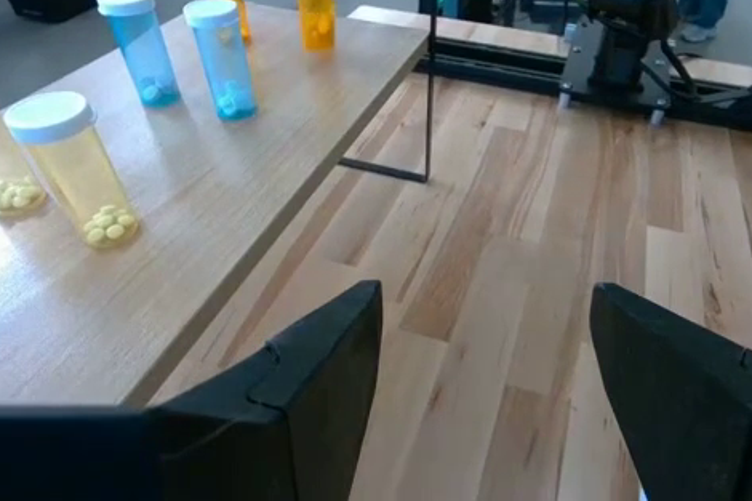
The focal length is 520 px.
[INFO] forward fingertip travel left to the small bottle at <50, 122>: 8.8 cm
[INFO] the small bottle at <50, 122> lateral position vs fingertips: Left 15.4 cm
[INFO] fingers-to-small bottle at <50, 122> vertical offset, gripper frame: Up 2.5 cm
